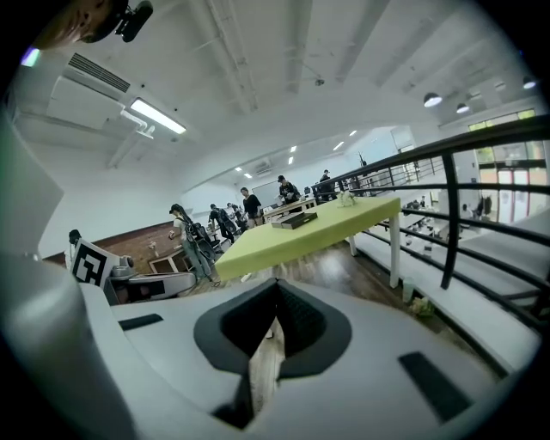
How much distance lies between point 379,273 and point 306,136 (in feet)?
10.446

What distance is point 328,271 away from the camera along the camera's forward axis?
4.574ft

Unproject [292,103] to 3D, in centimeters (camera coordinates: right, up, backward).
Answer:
(44.0, 293.7, -269.1)

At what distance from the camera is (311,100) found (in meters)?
2.640

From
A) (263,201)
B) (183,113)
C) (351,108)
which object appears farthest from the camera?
(263,201)

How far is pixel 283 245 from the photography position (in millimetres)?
659

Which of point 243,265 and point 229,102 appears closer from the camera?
point 243,265

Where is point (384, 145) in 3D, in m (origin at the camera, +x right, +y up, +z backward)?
(4.186, 2.782, -3.743)

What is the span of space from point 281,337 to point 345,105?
4.738 meters

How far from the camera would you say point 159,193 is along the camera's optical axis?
8.714ft

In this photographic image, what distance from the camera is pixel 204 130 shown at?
276.7 cm

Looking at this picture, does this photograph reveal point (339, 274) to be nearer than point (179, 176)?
Yes

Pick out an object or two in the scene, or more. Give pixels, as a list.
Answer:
- box (294, 221)

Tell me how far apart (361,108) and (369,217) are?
13.344ft

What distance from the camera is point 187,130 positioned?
2461mm

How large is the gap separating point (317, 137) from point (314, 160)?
3.292 meters

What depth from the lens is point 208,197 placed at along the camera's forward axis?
15.566 ft

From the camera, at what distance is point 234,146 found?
118.10 inches
